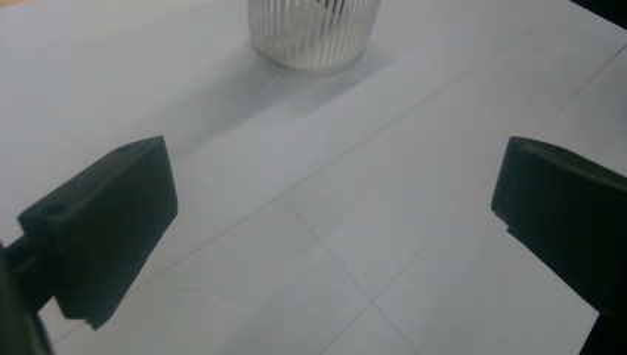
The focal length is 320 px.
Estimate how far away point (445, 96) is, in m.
0.315
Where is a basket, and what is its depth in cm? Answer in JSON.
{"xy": [314, 30], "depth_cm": 26.2}
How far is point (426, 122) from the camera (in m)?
0.292
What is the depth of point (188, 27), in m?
0.315
